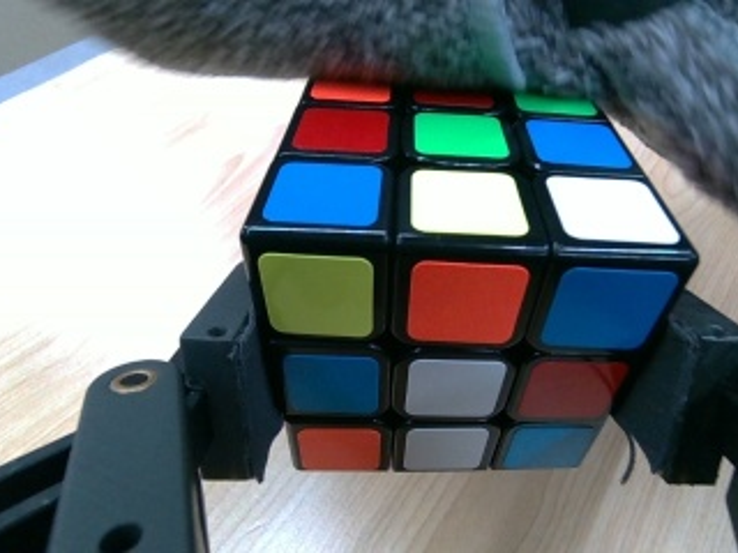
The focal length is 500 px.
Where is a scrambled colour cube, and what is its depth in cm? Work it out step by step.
Pixel: (464, 270)
Endpoints: (249, 273), (682, 283)
Size in pixels = √((682 - 249)² + (283 - 273)²) = 433 px
Actual size ≈ 6.2 cm
Distance = focal length × actual size / size in pixels = 500 × 6.2 / 433 = 7.2 cm
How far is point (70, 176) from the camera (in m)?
0.315
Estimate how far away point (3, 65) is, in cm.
127.9
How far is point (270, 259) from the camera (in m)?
0.070
